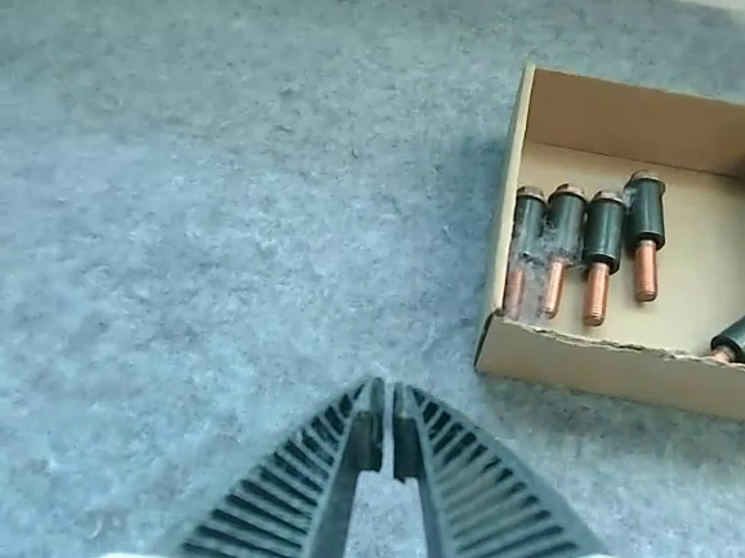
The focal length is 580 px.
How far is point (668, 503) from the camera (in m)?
0.231
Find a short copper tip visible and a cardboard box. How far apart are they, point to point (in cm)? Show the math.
Short copper tip visible: pixel (599, 271), depth ≈ 27.4 cm
Cardboard box: pixel (740, 168), depth ≈ 32.7 cm
Gap across the image ≈ 11.1 cm
Depth gap = 32.7 - 27.4 = 5.3 cm
Total distance = √(gap across the image² + depth gap²) = √(11.1² + 5.3²) = 12.3 cm
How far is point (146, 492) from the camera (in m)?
0.218
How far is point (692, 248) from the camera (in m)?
0.302
